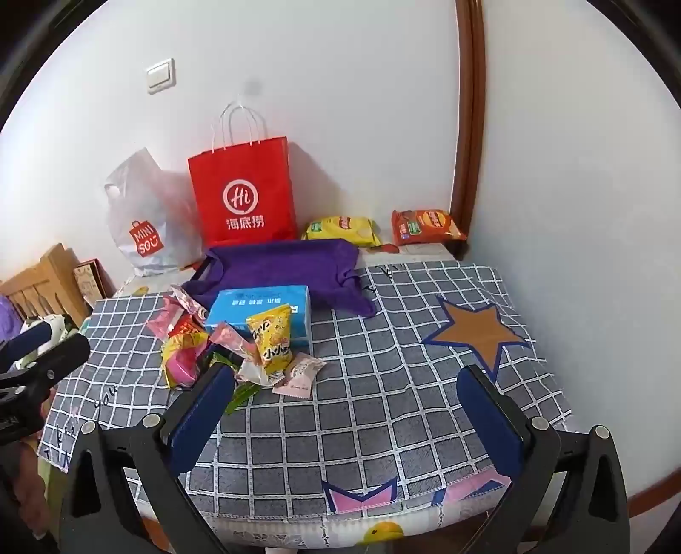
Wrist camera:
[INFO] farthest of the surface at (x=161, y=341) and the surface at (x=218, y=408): The surface at (x=161, y=341).
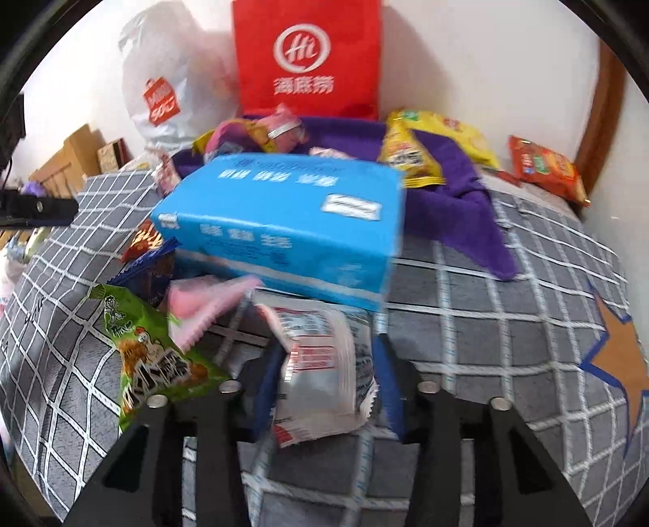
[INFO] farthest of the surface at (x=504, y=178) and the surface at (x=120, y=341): The surface at (x=504, y=178).
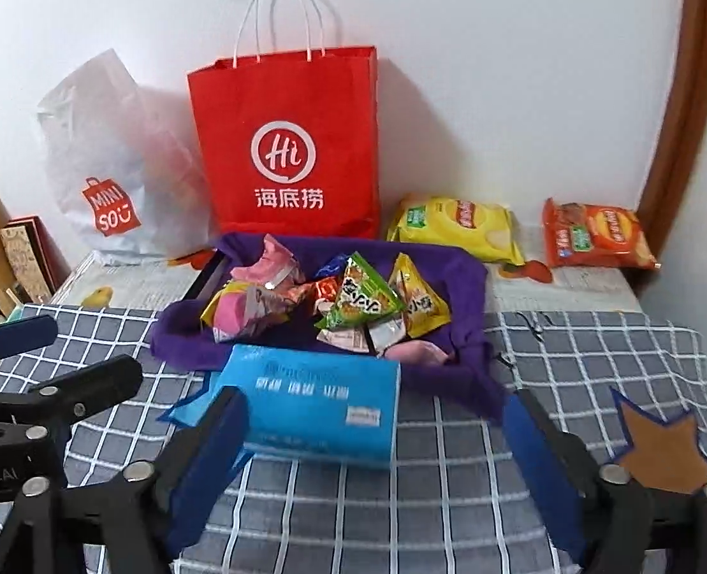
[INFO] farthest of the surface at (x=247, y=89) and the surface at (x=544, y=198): The surface at (x=544, y=198).
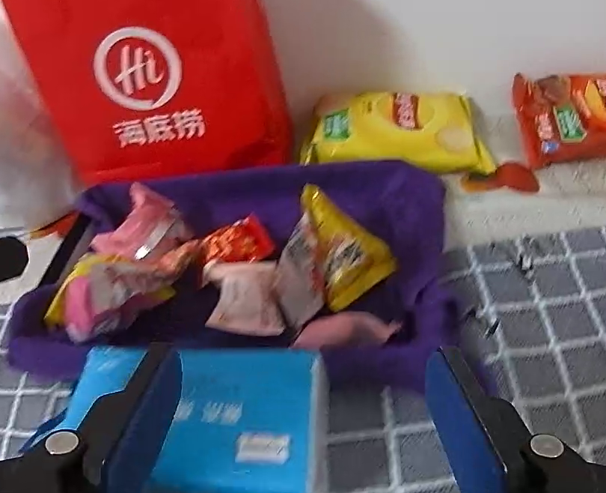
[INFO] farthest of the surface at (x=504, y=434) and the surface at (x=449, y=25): The surface at (x=449, y=25).
